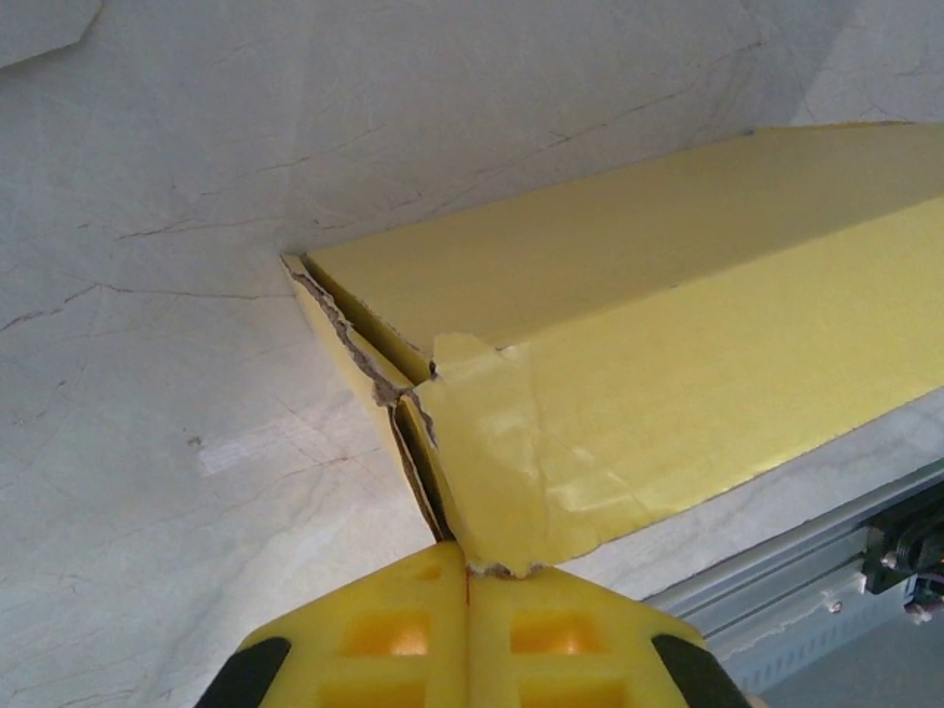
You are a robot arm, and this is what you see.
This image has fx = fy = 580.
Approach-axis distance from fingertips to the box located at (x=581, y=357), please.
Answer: 1.6 centimeters
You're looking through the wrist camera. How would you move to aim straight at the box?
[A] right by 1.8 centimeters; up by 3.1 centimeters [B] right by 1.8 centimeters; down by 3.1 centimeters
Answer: A
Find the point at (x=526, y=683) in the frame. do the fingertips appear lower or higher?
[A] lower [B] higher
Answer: B
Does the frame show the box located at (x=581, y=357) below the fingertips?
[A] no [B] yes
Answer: A
